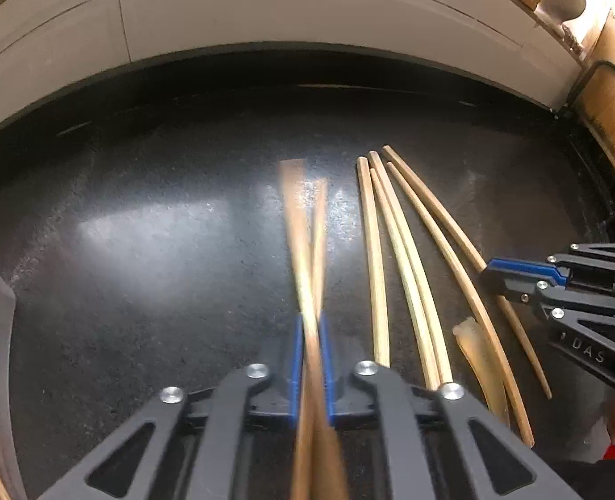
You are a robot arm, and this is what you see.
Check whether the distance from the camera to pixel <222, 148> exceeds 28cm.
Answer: no
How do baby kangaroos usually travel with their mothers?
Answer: They ride in a pouch on the mother's belly.
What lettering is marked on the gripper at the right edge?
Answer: White letters reading "DAS"
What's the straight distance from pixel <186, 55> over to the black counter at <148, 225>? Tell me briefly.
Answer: 15.1cm or so.
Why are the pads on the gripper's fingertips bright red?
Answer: They're blue, not red.
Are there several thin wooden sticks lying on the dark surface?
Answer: Yes, there are several.
